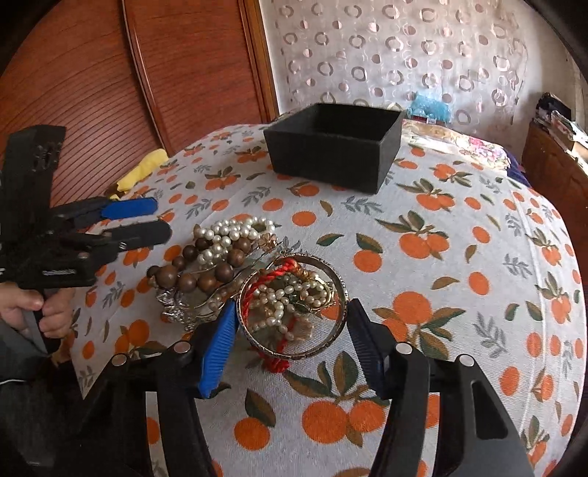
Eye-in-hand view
Tell me which of the spot at pixel (x=335, y=130) and the spot at pixel (x=263, y=394) sits nearer to the lens. Answer in a sentence. It looks like the spot at pixel (x=263, y=394) is nearer.
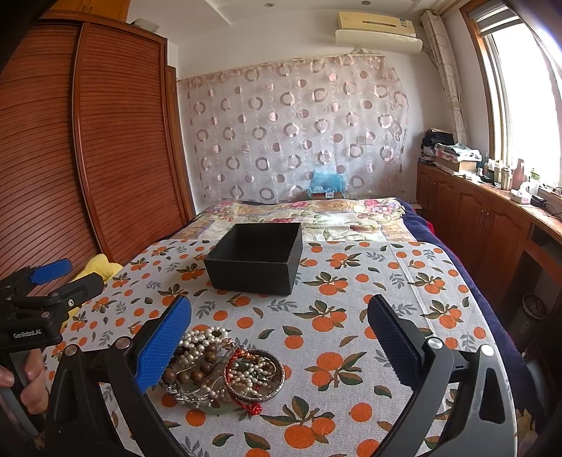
Tell me which of the spot at pixel (x=439, y=228) and the spot at pixel (x=424, y=259) sits nearer to the lens. Answer in a sentence. It looks like the spot at pixel (x=424, y=259) is nearer.
